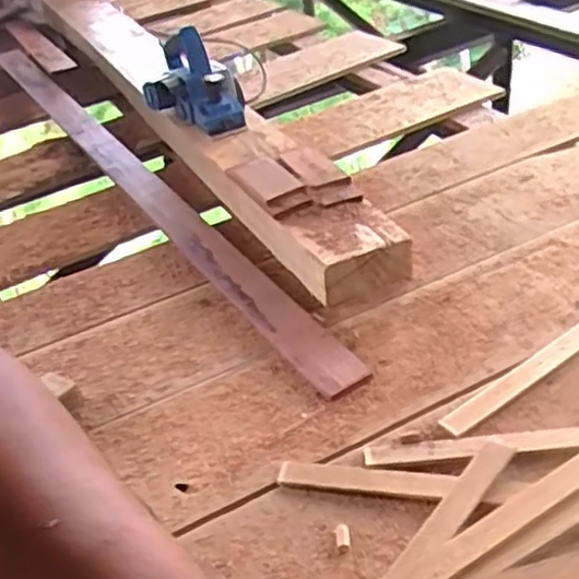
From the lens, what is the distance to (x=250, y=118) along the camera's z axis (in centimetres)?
136.9

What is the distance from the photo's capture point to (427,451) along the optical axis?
800 mm

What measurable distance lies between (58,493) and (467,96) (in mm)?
1379

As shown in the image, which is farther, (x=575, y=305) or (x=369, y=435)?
(x=575, y=305)

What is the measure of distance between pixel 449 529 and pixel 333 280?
0.394 m

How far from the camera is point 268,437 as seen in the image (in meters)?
0.850

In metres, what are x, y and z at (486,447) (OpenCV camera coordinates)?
(0.208, 0.166, 0.788)

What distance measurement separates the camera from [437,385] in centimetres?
88.9

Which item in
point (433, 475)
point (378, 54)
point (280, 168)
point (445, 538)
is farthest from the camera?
point (378, 54)

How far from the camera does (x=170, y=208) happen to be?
4.096ft

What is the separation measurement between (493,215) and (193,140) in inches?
21.63

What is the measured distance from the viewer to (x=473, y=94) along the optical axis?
1.497m

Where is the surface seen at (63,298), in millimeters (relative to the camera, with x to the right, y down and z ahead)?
(-337, 14, 1108)

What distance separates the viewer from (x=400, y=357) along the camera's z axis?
925 mm

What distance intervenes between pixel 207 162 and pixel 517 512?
779 millimetres

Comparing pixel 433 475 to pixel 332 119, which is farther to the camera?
pixel 332 119

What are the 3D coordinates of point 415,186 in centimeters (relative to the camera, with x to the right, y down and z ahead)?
(21.1, -17.3, 124.8)

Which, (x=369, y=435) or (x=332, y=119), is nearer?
(x=369, y=435)

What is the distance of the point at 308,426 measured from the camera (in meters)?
0.858

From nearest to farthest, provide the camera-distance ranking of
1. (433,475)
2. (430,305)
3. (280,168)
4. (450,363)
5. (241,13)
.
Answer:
(433,475), (450,363), (430,305), (280,168), (241,13)

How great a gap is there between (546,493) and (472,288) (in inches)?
14.29

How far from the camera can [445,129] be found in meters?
1.470

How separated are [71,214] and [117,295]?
0.267 meters
